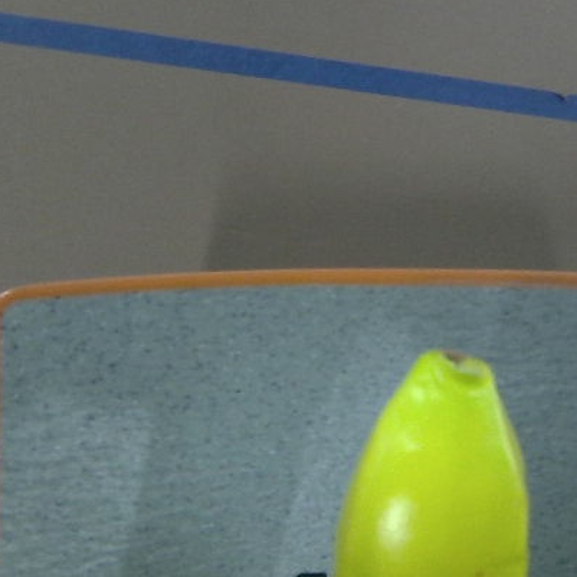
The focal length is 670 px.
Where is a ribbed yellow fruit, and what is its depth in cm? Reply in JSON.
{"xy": [435, 515], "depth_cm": 12.9}
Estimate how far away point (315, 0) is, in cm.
24.2
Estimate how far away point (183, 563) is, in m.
0.18
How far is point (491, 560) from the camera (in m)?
0.13
